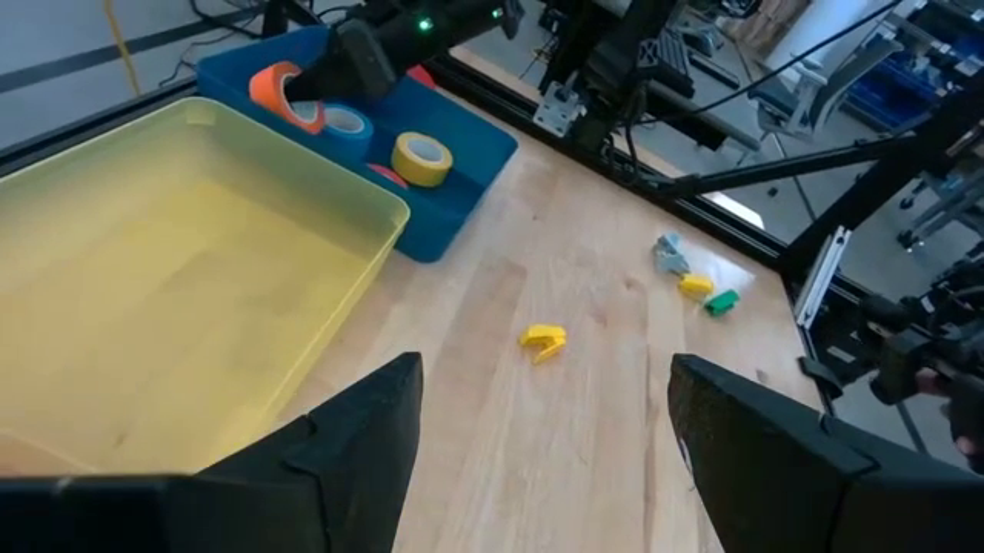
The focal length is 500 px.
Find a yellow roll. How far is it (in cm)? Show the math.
Pixel: (422, 155)
Edges: (394, 147), (447, 173)
Apparent span = √((447 − 394)² + (173 − 147)²) = 59 px
Real span ≈ 5.8 cm
Distance from the camera = focal length × real span / apparent span = 500 × 5.8 / 59 = 49.2 cm
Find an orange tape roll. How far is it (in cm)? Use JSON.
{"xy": [302, 112], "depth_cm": 43.6}
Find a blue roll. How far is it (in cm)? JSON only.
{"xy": [346, 132], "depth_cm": 48.5}
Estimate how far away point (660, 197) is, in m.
0.72
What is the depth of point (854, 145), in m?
0.63
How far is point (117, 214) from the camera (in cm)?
34.5
